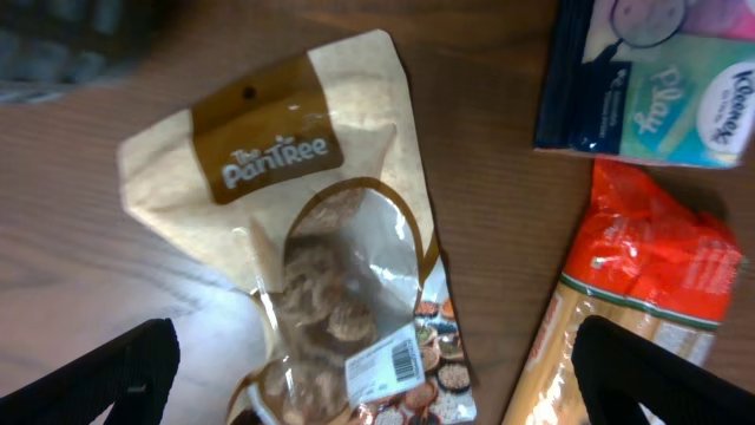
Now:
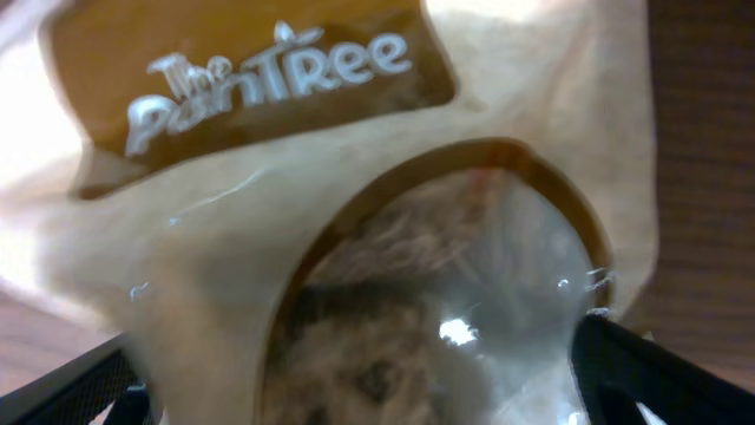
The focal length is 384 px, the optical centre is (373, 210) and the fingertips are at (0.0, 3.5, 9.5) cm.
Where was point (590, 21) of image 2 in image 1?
[396, 129]
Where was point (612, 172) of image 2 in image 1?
[409, 185]
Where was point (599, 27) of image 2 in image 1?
[400, 131]
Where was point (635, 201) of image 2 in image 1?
[420, 196]
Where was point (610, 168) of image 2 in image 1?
[408, 184]
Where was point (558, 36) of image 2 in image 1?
[383, 136]
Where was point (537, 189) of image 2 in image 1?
[380, 193]
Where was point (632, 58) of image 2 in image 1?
[411, 142]
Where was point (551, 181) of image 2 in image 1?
[386, 190]
